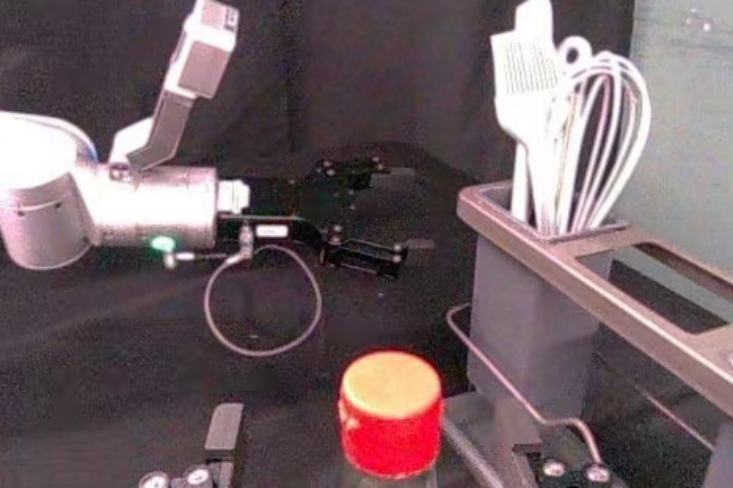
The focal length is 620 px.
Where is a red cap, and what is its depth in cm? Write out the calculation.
Position in the image: (388, 400)
Edges: (390, 352), (390, 477)
Size in pixels = 477 - 352 = 125 px
True size: about 3.5 cm
Distance from the camera = focal length * true size / size in pixels = 620 * 3.5 / 125 = 17.4 cm
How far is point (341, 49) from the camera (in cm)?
86.4
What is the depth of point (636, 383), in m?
0.437
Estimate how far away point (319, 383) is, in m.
0.434
